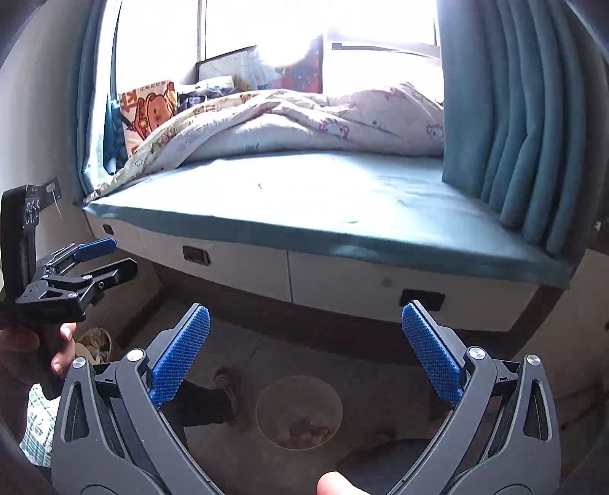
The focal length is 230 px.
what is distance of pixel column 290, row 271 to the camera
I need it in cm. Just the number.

39.8

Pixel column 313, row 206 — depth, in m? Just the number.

0.367

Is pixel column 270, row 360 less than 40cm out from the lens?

No.

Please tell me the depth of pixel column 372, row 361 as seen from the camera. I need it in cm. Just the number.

88.3

